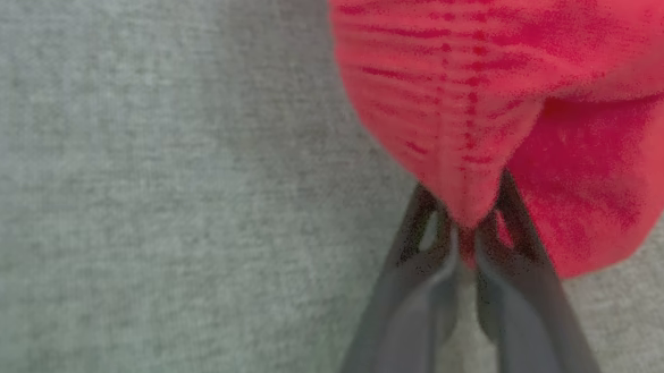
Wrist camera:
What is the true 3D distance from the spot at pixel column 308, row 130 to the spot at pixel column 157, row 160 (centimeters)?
Around 2.4 centimeters.

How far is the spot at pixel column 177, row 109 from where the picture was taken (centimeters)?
That's 9.7 centimeters.

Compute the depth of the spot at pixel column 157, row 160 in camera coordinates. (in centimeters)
Roughly 9.3 centimeters from the viewpoint.

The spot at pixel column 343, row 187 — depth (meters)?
0.098 meters, roughly.

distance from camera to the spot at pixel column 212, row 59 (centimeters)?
10.3 centimeters.

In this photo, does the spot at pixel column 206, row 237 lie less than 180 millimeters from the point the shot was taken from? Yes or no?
Yes

